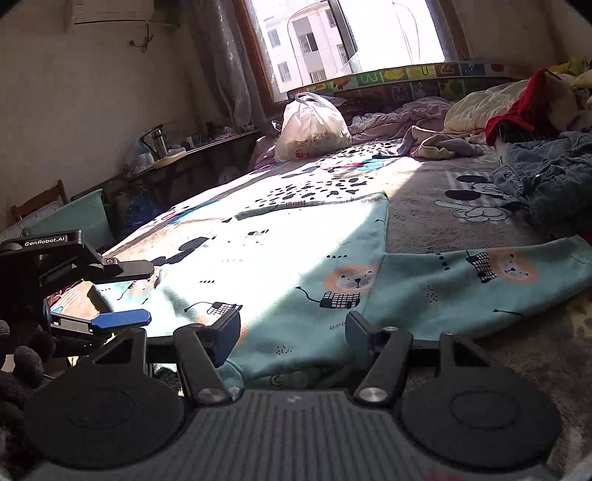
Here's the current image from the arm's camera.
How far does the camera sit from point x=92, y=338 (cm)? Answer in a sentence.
The depth of point x=92, y=338 is 19.0 cm.
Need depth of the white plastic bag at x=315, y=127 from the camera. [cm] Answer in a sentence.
The range from the camera to the white plastic bag at x=315, y=127 is 116.7 cm.
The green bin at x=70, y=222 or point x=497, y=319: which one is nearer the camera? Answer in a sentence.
Between the green bin at x=70, y=222 and point x=497, y=319, the one closer to the camera is point x=497, y=319.
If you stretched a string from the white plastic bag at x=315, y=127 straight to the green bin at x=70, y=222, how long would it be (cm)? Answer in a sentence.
The real-world distance between the white plastic bag at x=315, y=127 and the green bin at x=70, y=222 is approximately 128.7 cm.
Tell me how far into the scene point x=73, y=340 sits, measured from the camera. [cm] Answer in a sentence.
From the lens, point x=73, y=340 is about 17.8 cm away.
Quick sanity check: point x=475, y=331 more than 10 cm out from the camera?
Yes
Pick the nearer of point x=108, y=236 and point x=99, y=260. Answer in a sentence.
Depth-wise, of point x=108, y=236 and point x=99, y=260, the nearer is point x=99, y=260.
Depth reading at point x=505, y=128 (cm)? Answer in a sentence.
Point x=505, y=128 has a depth from the camera of 40.0 cm.
